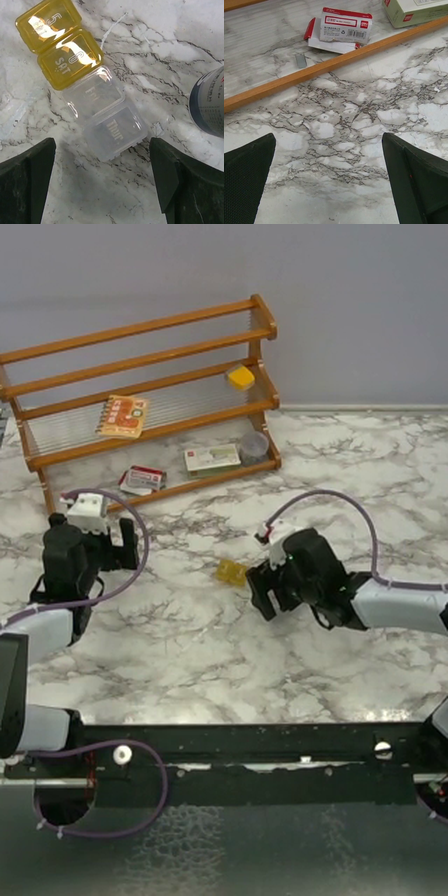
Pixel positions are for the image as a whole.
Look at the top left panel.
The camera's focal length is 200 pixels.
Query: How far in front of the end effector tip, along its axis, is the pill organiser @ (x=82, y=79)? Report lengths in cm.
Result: about 2.6cm
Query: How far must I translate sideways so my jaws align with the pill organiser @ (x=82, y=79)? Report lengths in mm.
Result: left: 12mm
